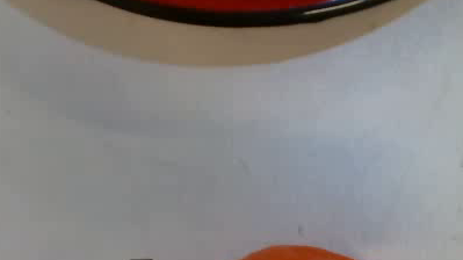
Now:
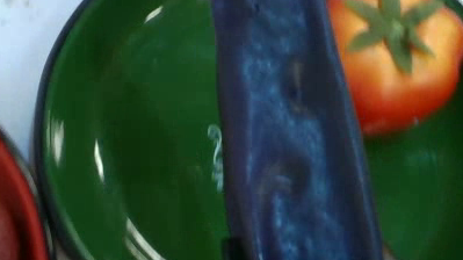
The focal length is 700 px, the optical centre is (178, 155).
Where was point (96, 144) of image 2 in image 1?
out of view
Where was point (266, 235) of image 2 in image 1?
out of view
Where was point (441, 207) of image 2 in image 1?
out of view
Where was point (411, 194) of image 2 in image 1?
out of view
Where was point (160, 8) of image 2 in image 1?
out of view
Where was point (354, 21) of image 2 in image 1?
out of view
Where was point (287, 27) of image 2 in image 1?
out of view
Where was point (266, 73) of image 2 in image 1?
out of view
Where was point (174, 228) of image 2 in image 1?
out of view
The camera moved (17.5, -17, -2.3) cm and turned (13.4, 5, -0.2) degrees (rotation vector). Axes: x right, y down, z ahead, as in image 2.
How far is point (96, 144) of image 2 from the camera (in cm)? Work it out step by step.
Same point in image 1: out of view, so can't triangulate
Depth by eye ≈ 33.5 cm
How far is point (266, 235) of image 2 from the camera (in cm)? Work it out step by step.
Same point in image 1: out of view, so can't triangulate
Depth by eye ≈ 15.6 cm
